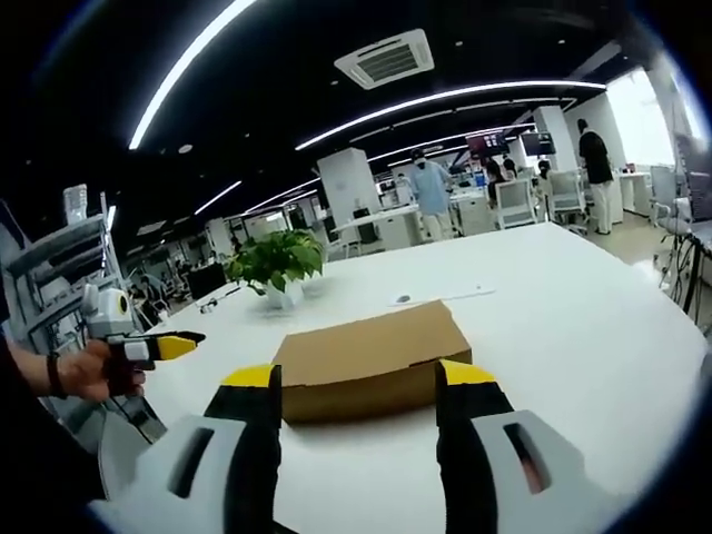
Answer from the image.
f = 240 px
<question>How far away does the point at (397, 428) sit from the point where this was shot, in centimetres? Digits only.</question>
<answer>25.5</answer>
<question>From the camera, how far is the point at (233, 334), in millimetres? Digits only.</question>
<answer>731</answer>
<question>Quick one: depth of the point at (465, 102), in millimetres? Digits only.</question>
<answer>3547</answer>
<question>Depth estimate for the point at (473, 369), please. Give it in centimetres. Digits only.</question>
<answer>9.0</answer>
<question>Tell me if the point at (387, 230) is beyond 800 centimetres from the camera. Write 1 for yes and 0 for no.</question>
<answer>0</answer>
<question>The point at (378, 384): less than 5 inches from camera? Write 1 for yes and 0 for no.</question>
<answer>0</answer>
